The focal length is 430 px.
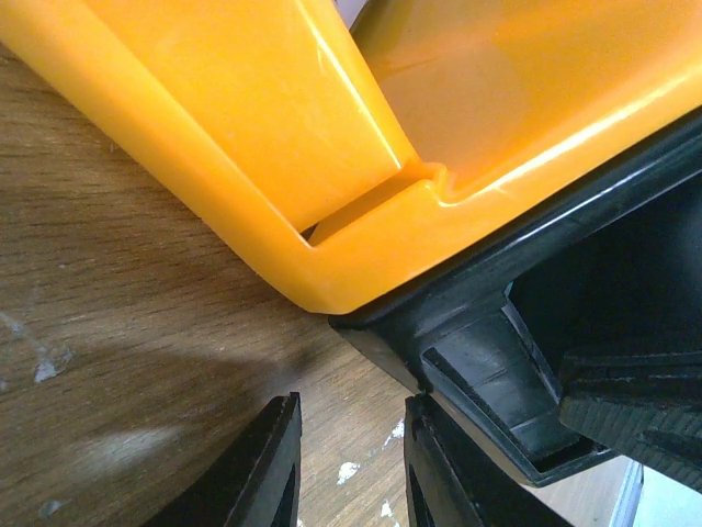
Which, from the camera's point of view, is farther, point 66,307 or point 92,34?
point 66,307

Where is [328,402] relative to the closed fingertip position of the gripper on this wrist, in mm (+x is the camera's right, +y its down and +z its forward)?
(-6, 1, 17)

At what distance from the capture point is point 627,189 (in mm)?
61

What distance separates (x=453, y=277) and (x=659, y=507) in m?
0.692

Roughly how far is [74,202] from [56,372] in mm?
27

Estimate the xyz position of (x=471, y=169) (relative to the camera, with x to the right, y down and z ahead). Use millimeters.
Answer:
(17, -13, 59)

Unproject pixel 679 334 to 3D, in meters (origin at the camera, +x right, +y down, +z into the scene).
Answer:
(0.068, 0.014, 0.088)

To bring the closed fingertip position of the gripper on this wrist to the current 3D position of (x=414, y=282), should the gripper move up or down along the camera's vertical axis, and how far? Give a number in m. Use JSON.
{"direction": "up", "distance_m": 0.032}

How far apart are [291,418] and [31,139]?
0.211 ft

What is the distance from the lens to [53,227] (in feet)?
0.215

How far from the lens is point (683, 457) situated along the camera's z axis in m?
0.088

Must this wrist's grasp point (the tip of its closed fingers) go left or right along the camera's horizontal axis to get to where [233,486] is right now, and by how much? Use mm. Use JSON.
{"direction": "left", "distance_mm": 17}

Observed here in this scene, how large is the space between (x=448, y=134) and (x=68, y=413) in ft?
0.241

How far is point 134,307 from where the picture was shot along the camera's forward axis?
2.95 inches

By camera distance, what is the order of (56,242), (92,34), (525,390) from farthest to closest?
1. (525,390)
2. (56,242)
3. (92,34)

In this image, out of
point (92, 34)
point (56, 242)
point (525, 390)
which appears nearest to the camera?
point (92, 34)

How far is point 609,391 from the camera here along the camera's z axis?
0.089 m

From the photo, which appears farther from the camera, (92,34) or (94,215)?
(94,215)

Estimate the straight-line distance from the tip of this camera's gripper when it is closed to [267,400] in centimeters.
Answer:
2.0

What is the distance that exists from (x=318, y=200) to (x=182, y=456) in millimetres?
58

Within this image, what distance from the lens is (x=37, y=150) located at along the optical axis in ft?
0.210

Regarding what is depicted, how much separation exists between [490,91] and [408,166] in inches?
0.81

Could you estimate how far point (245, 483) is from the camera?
0.198 ft

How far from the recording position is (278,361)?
9.9 centimetres

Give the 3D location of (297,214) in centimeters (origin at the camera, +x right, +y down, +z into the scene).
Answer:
(-0.7, -0.7, 5.8)

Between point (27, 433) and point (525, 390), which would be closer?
point (27, 433)

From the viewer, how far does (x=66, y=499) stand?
2.65 inches
